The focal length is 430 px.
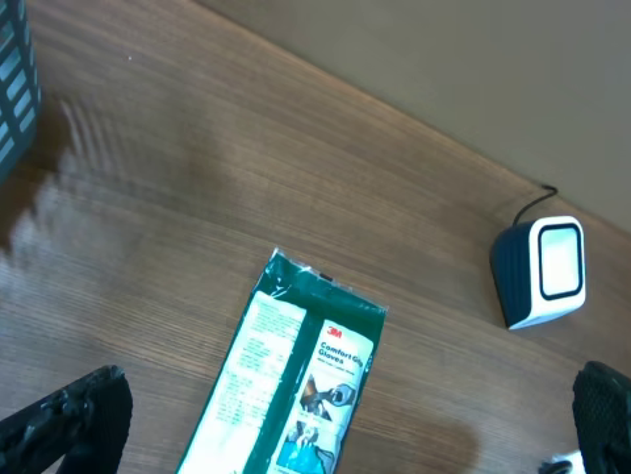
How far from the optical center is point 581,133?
495 mm

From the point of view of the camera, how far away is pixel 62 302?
369 millimetres

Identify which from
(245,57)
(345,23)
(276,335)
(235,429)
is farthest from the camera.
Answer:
(245,57)

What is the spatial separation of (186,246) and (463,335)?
31.6 centimetres

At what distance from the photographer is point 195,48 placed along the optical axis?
49.3 cm

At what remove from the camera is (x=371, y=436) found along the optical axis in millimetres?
408

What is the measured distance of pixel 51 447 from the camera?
0.067 m

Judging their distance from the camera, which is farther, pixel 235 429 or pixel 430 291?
pixel 430 291

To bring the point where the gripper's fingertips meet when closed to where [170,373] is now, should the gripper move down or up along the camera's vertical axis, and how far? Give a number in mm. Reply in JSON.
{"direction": "down", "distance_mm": 82}

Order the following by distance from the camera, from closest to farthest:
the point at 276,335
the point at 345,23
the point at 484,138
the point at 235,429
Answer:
the point at 235,429
the point at 276,335
the point at 345,23
the point at 484,138

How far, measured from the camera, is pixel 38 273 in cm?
37.1

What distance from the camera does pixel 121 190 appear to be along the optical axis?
1.361ft

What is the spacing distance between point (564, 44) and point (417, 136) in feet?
0.648

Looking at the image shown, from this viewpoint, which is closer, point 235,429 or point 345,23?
point 235,429

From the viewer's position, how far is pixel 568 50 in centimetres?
41.0

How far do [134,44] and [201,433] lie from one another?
0.397 metres

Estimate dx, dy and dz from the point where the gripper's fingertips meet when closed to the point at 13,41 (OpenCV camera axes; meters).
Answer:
(-0.201, -0.160, 0.196)

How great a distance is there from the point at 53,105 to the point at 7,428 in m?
0.437

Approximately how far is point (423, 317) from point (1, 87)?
0.415m

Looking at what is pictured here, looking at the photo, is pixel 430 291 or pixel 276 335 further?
pixel 430 291

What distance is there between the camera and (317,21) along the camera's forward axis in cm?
48.7

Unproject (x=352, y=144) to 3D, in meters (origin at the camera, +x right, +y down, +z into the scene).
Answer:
(0.047, -0.113, 0.517)

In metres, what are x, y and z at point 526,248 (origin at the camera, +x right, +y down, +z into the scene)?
(0.234, 0.012, 0.452)

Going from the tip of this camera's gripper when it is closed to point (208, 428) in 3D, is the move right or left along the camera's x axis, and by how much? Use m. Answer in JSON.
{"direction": "left", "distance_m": 0.096}

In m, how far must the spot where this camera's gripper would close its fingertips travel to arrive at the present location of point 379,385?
0.357

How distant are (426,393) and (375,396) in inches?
2.35

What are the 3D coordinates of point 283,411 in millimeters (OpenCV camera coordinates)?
(-28, 155, 383)
